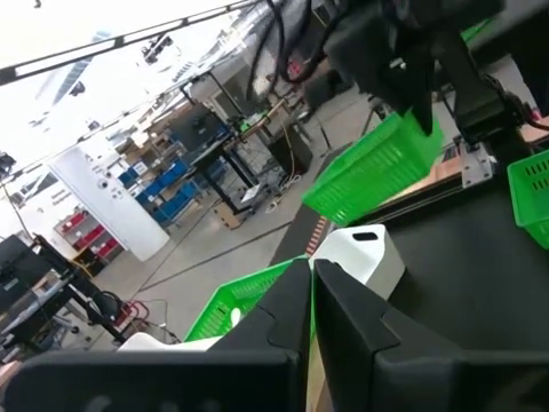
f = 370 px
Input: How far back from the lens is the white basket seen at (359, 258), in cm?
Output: 67.9
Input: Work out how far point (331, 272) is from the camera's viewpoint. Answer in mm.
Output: 92
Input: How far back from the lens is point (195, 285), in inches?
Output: 137.4
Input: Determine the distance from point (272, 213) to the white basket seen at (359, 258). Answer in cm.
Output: 303.9
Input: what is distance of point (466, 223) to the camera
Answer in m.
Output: 0.590
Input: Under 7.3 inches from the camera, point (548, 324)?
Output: No.
